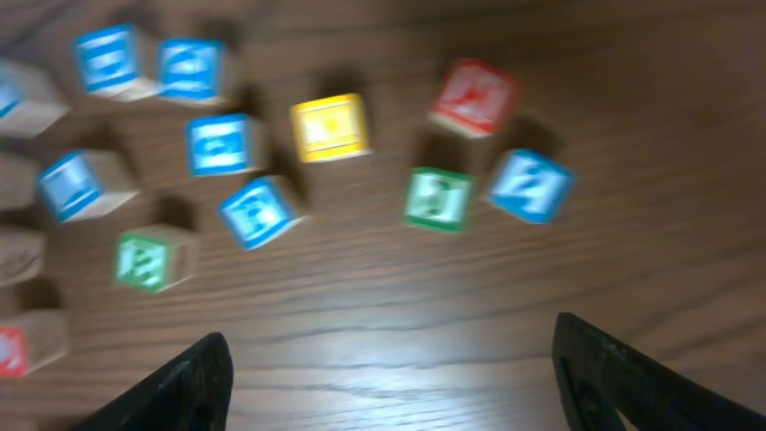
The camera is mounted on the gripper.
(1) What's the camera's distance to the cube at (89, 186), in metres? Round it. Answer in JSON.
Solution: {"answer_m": 0.22}
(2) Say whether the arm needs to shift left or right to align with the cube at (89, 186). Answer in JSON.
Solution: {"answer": "left"}
